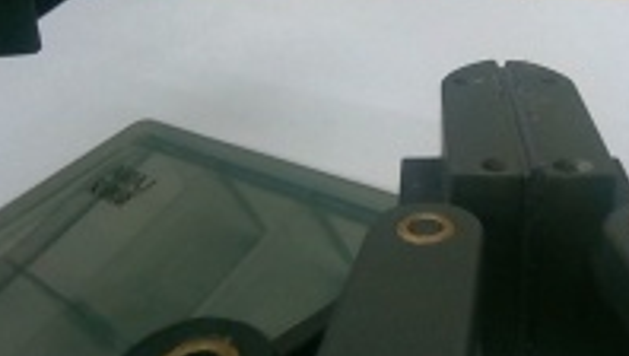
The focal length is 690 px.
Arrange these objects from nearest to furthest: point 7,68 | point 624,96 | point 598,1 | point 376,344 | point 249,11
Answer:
point 376,344 < point 624,96 < point 598,1 < point 249,11 < point 7,68

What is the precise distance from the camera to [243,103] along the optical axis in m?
0.360

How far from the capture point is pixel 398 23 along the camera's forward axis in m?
0.355

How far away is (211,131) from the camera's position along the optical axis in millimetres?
353

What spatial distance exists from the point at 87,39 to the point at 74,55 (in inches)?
0.77

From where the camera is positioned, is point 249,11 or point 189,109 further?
point 249,11

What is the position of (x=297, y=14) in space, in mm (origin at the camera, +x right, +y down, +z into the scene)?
(-9, -96, 410)

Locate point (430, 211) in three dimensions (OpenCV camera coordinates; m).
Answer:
(0.013, 0.004, 0.078)

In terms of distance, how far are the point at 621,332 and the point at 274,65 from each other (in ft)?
1.044

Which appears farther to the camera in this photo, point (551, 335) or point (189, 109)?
point (189, 109)

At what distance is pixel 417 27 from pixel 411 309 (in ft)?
0.977

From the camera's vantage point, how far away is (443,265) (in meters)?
0.069

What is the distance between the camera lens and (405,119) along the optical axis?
0.294 m

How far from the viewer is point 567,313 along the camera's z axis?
0.273 feet

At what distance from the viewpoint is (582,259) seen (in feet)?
0.260

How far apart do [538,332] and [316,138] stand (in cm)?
23.2

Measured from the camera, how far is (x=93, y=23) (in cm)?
52.2
